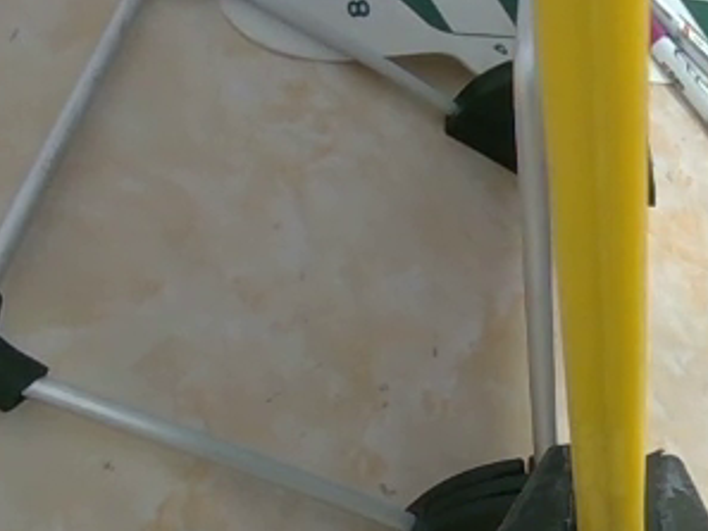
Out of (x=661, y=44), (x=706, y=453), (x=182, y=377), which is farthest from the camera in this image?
(x=661, y=44)

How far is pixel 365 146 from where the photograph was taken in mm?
306

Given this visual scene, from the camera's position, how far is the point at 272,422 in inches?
9.20

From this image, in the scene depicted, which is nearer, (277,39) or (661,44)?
(277,39)

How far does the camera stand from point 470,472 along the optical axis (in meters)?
0.244

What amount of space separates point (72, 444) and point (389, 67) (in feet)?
0.539

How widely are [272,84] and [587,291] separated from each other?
0.235 meters

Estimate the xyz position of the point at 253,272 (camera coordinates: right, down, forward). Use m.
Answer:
(-0.022, 0.002, 0.257)

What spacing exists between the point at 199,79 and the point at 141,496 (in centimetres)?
12.0

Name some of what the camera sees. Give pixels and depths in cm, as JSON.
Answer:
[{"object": "yellow strip", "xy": [587, 134], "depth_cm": 6.6}]

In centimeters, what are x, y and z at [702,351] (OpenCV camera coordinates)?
(11.8, 2.9, 33.7)

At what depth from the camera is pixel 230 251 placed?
258mm

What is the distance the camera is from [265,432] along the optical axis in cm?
23.2

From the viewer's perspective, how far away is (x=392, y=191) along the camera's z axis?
0.986 feet

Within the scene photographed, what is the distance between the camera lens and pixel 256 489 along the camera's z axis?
0.222 metres

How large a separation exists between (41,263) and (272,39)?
0.362 feet

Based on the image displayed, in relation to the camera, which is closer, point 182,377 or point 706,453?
point 182,377

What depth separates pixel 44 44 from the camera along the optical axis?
268 millimetres
